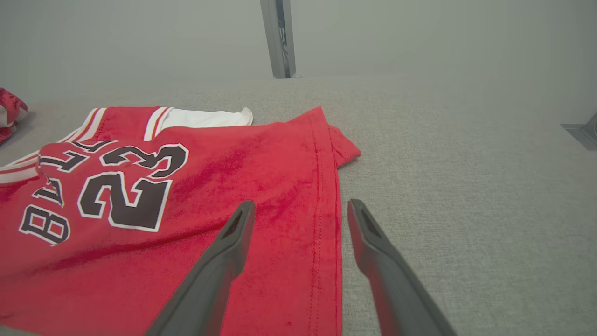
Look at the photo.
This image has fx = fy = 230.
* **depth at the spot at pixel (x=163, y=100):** 36 cm.
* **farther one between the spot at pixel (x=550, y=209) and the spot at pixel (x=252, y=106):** The spot at pixel (x=252, y=106).
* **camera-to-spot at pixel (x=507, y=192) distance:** 20 cm.
